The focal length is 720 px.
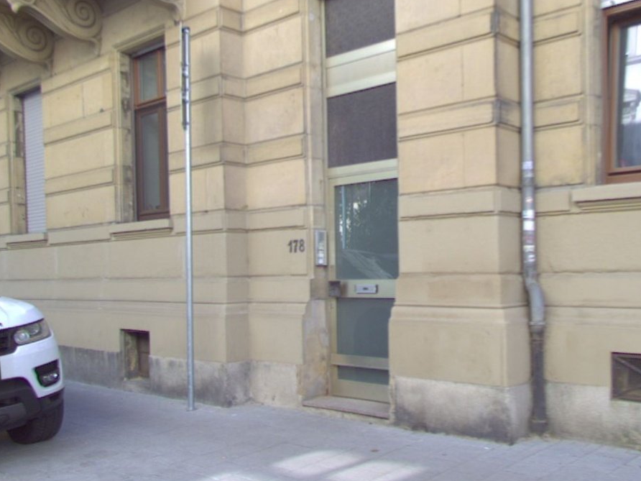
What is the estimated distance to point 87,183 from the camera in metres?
9.20

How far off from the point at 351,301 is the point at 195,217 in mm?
1904

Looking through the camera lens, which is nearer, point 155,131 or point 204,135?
point 204,135

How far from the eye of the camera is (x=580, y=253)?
5.46 metres

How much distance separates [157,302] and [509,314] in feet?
13.8

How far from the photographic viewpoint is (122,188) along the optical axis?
29.0 ft

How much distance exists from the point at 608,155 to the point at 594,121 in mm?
302

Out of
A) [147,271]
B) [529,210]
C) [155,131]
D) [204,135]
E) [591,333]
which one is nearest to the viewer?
[591,333]

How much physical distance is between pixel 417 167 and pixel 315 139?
1362 mm

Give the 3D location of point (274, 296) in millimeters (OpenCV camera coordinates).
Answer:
(-454, 544, 7173)

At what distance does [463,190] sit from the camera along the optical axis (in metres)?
5.72

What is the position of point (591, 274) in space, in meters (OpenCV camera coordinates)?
(2.09, 0.25, 5.42)

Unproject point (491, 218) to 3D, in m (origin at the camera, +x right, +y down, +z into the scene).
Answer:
(1.33, -0.16, 5.51)

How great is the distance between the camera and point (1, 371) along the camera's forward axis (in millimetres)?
5249

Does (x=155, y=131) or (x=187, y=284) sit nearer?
(x=187, y=284)

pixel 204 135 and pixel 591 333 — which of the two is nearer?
pixel 591 333

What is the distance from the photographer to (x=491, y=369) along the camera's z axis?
209 inches

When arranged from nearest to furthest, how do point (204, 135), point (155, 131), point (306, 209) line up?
1. point (306, 209)
2. point (204, 135)
3. point (155, 131)

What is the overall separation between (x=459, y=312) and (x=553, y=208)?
1084mm

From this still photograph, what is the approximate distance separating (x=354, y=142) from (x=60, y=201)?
4.80 meters

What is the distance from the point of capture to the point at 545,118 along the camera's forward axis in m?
5.73

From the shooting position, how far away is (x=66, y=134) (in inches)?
377

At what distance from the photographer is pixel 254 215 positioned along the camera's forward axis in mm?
7493
